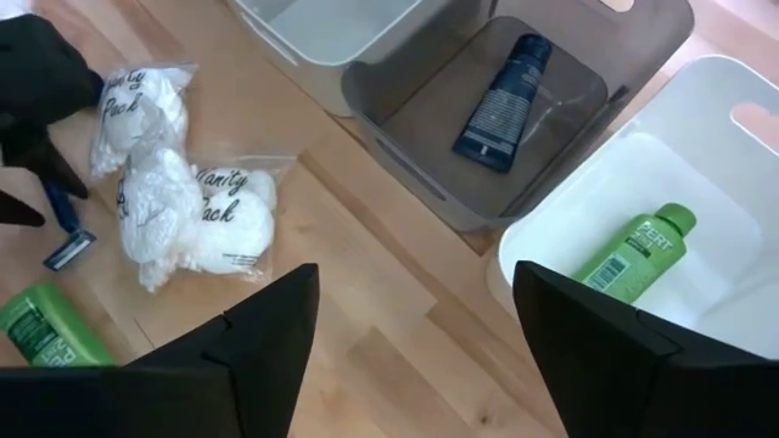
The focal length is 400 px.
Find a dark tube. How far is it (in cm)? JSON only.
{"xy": [500, 96], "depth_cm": 29.7}
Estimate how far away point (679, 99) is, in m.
0.263
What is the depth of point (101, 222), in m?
0.306
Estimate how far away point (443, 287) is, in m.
0.283
